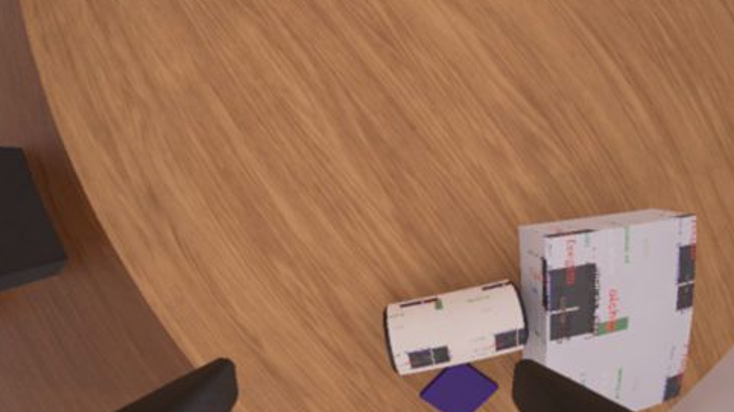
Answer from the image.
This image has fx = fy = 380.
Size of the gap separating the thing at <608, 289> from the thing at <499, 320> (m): 0.010
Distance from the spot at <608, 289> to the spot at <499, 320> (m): 0.098
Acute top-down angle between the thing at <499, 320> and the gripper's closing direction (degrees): 13
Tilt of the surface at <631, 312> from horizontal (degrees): 0
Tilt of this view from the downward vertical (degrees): 7
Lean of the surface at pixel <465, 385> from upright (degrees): 90
